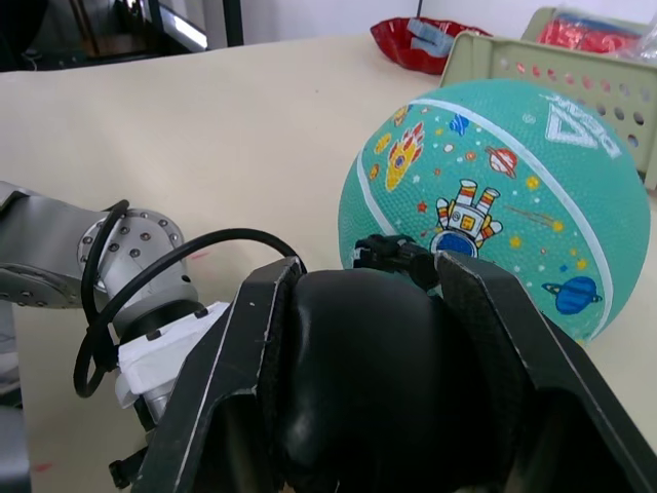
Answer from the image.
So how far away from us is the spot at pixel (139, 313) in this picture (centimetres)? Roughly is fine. 21
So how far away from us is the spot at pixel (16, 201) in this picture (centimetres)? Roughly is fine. 22
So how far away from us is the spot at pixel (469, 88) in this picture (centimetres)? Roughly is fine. 22
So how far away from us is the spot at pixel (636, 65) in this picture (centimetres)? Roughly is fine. 40
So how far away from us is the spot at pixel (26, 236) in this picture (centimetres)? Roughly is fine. 22
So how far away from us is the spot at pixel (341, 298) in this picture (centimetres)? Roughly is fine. 7
